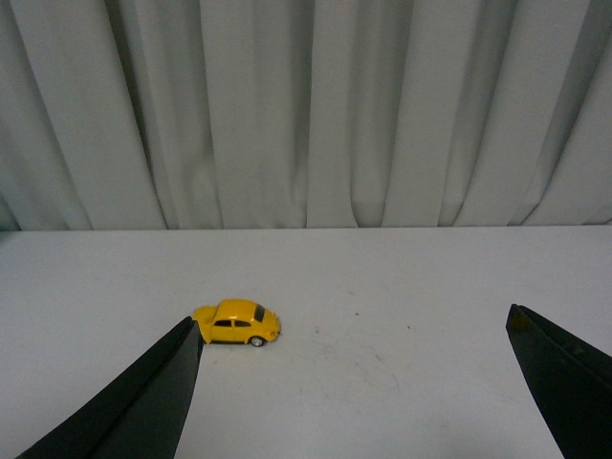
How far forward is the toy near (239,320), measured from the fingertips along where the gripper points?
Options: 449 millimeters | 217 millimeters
217 millimeters
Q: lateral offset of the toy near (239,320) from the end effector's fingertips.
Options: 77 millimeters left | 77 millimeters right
77 millimeters left
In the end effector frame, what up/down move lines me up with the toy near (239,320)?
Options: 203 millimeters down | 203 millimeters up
203 millimeters down
